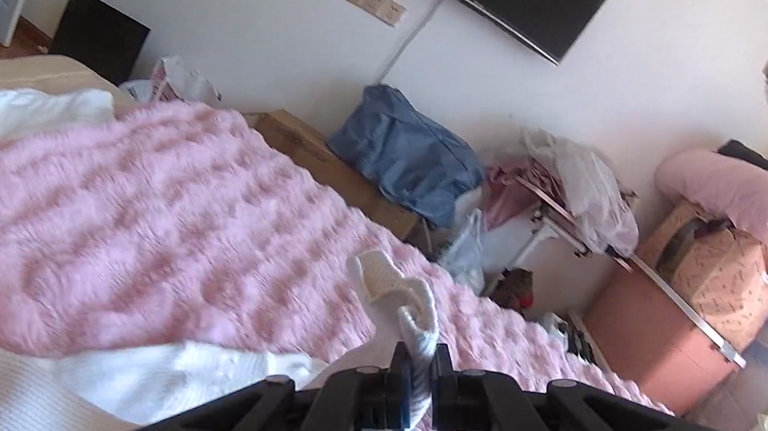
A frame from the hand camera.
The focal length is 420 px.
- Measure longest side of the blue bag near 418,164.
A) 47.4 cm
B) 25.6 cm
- A
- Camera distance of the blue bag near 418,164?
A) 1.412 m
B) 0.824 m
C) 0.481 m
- A
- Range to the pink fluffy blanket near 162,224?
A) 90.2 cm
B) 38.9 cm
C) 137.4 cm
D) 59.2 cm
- B
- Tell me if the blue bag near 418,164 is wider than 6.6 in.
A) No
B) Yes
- B
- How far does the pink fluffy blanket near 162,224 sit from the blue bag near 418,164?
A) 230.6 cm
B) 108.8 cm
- B
